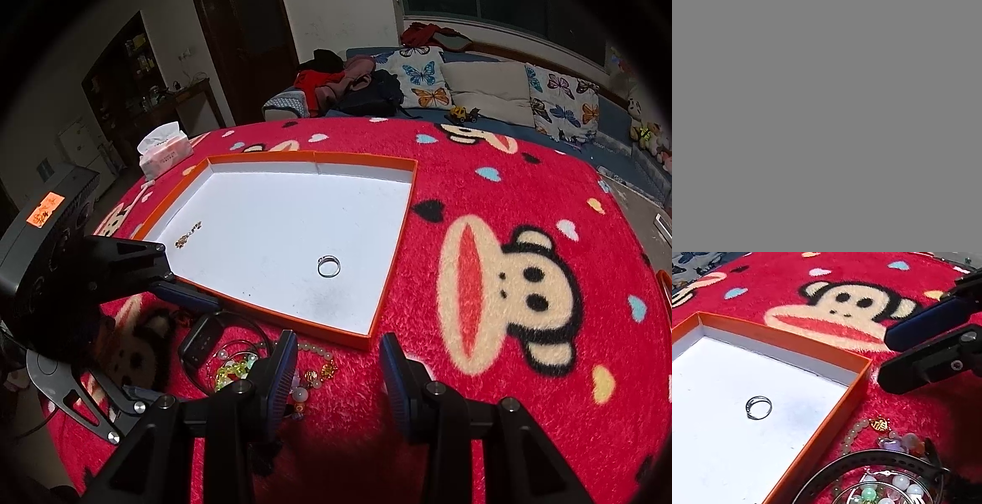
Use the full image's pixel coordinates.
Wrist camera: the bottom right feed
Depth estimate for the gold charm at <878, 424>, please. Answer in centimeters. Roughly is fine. That's 17 centimeters.
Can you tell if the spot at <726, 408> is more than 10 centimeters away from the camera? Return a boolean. true
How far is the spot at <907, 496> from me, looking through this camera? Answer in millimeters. Somewhere near 127 millimeters.
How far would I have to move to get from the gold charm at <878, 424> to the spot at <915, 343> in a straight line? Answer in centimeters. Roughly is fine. roughly 6 centimeters
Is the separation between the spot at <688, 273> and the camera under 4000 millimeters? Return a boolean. true
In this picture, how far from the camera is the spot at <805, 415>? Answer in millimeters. About 179 millimeters.
